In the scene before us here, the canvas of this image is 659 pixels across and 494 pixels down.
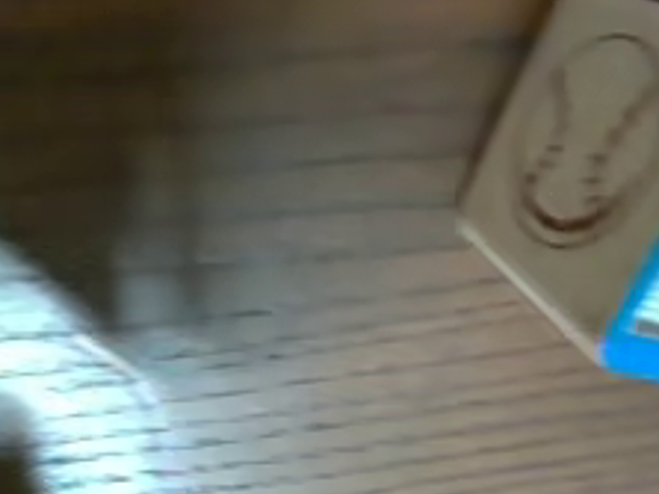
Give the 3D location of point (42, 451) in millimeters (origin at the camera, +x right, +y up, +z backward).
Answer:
(-34, -25, -111)

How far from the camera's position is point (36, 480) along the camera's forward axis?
11.2cm

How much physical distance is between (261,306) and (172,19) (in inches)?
1.37

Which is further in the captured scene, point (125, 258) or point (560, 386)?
point (560, 386)

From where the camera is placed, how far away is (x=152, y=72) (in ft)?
0.314

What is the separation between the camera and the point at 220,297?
0.359ft

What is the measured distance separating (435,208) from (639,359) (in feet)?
0.102

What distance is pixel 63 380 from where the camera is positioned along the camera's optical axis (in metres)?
0.108

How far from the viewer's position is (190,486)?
12.0cm

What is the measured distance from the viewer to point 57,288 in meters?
0.102

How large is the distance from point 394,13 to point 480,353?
46mm

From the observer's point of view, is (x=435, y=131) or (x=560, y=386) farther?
(x=560, y=386)

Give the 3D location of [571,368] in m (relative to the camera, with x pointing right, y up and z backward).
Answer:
(0.031, -0.016, -0.131)

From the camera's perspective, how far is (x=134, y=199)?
101 mm

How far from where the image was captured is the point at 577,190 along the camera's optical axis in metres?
0.096

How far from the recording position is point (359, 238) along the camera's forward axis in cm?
11.2

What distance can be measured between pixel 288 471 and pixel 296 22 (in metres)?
0.058

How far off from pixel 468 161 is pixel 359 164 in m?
0.013

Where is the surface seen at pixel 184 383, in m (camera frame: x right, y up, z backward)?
(-0.017, -0.016, -0.113)

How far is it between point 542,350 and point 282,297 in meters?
0.037
